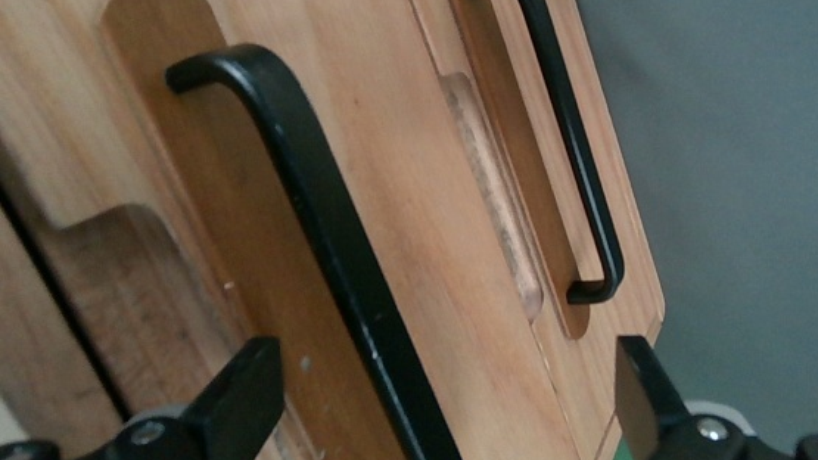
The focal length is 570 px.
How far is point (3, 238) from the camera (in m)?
0.107
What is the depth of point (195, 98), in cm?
14.2
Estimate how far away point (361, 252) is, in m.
0.135
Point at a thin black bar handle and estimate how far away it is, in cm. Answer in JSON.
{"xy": [254, 72], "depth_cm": 12.5}
